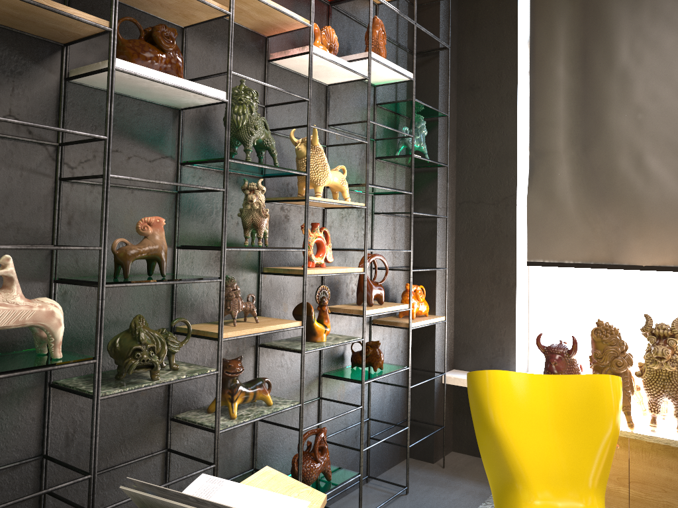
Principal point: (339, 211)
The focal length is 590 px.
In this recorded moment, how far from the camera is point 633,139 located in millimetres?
3501

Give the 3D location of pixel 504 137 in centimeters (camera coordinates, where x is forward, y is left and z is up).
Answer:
(397, -112, 50)

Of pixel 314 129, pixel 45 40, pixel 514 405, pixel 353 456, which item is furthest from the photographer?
pixel 353 456

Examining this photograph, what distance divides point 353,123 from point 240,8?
2.92ft

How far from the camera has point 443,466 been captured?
12.3ft

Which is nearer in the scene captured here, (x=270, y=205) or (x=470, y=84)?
(x=270, y=205)

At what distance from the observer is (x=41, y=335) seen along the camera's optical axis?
1.75 m

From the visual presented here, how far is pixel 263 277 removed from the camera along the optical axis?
276cm

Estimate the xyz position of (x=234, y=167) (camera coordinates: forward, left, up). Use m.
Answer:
(2.44, 0.43, 0.19)

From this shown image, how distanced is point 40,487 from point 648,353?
2661mm

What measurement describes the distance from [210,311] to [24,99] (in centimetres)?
110

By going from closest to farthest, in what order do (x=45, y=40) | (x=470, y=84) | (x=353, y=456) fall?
(x=45, y=40)
(x=353, y=456)
(x=470, y=84)

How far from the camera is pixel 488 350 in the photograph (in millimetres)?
3947

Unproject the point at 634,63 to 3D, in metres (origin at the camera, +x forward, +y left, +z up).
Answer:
(3.52, -1.78, 0.89)

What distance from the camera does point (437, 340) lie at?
12.7 feet

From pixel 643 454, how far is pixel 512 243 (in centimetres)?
147

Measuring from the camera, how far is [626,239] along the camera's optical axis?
350 centimetres

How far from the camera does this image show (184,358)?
2.36 m

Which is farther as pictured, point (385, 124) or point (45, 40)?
point (385, 124)

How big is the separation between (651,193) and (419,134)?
1402 millimetres

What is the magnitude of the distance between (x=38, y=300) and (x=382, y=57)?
2.14 meters

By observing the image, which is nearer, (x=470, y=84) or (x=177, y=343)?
(x=177, y=343)

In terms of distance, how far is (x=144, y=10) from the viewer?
7.26ft
